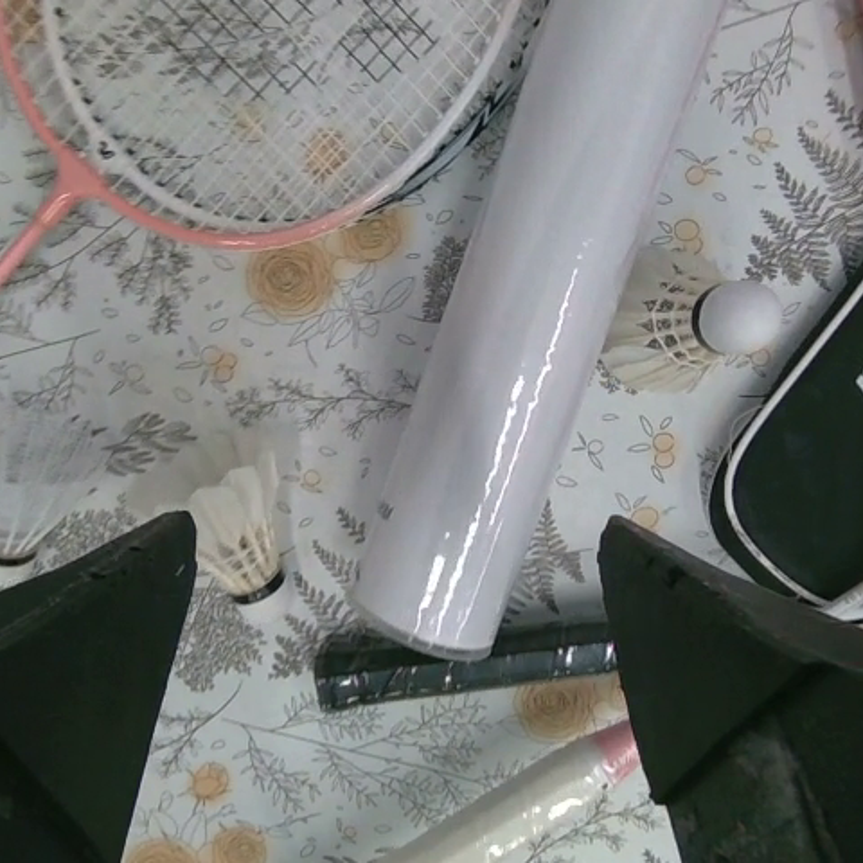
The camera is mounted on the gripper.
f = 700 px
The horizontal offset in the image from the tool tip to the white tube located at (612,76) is 0.075 m to the right.
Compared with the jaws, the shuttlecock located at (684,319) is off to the right.
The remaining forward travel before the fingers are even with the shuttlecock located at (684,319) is 0.126 m.
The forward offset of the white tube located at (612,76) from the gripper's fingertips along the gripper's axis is 0.175 m.
